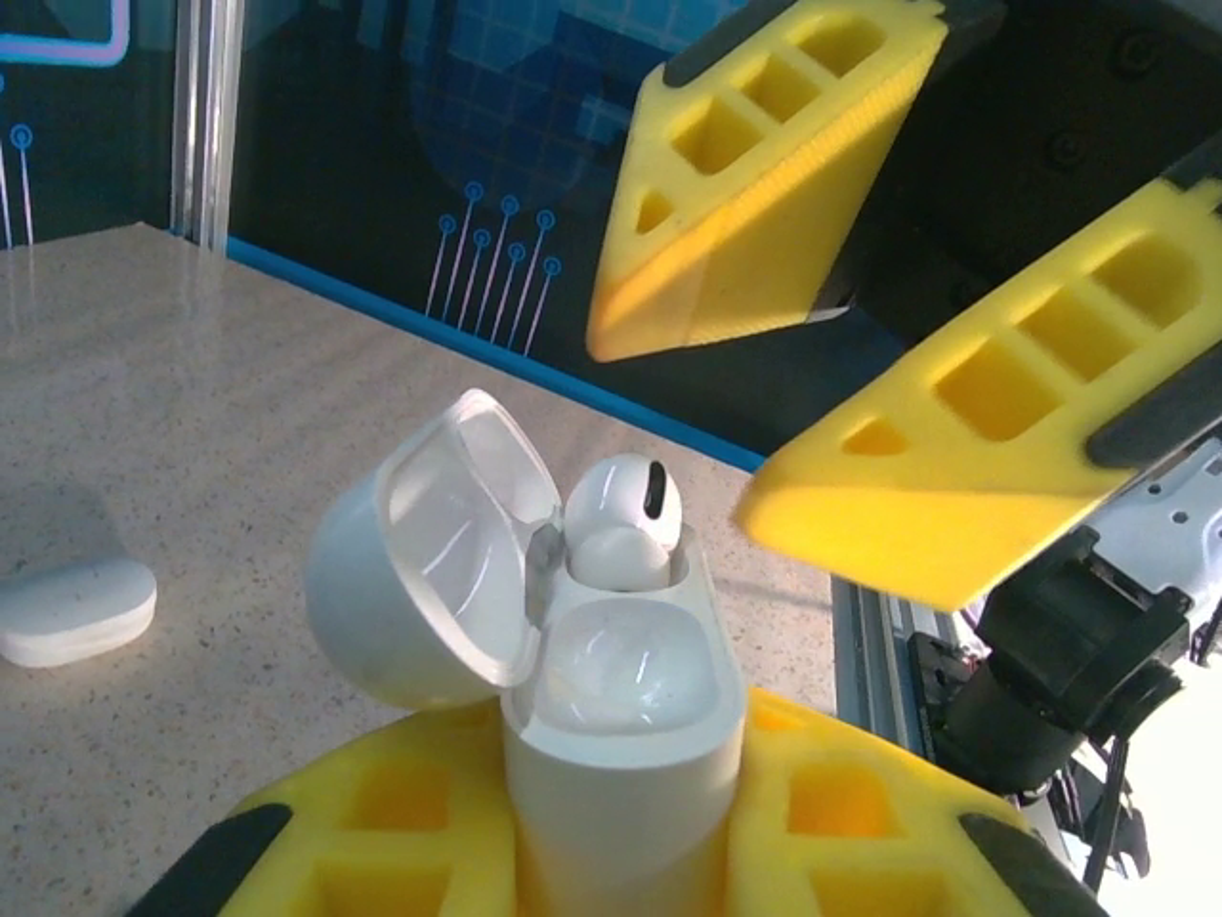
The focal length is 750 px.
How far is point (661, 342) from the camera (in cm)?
11.6
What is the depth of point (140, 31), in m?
0.626
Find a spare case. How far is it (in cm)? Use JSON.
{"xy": [73, 612], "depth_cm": 30.8}
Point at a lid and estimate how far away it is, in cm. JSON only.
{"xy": [411, 574], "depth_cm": 5.7}
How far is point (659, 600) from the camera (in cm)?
7.8
